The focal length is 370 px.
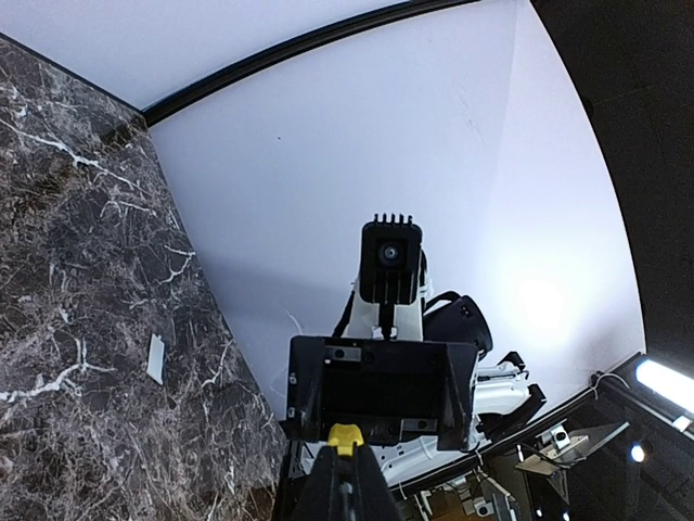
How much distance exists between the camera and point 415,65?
0.708 metres

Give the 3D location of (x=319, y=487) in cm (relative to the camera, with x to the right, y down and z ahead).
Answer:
(-0.4, 4.8, 7.0)

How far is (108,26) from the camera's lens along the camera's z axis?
0.379 meters

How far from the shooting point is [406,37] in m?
0.703

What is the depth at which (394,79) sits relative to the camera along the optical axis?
71.1 centimetres

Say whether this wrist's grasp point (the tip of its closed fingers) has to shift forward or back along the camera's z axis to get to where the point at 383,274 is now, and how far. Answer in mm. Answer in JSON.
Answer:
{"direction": "forward", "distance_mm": 133}

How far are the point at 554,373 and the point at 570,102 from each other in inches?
25.69

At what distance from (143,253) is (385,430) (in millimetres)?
404

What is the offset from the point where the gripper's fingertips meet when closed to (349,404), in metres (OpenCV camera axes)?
(0.005, 0.033, 0.125)

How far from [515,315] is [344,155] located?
50.3 centimetres

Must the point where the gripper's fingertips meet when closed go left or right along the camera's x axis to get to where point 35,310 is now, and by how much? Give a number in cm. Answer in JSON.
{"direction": "left", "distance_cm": 25.2}

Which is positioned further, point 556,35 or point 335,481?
point 556,35

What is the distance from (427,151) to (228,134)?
41.3 centimetres

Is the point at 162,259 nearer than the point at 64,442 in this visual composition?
No

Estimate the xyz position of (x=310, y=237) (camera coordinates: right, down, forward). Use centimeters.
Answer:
(-5.4, -4.9, 73.6)

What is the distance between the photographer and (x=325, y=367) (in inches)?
8.73

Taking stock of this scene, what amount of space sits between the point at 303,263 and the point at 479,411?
1.465 ft

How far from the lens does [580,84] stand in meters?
2.232

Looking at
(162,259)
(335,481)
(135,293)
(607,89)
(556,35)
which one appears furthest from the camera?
(556,35)

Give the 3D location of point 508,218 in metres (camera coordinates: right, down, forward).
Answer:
(0.363, -0.092, 0.736)

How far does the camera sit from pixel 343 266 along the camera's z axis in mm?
742

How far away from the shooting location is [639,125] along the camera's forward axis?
195.8cm

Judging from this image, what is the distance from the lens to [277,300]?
745 mm

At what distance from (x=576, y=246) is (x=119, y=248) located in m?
0.887

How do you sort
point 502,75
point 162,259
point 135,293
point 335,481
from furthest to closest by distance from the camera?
point 502,75, point 162,259, point 135,293, point 335,481

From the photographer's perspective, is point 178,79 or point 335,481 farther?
point 178,79

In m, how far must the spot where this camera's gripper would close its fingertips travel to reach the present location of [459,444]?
0.088
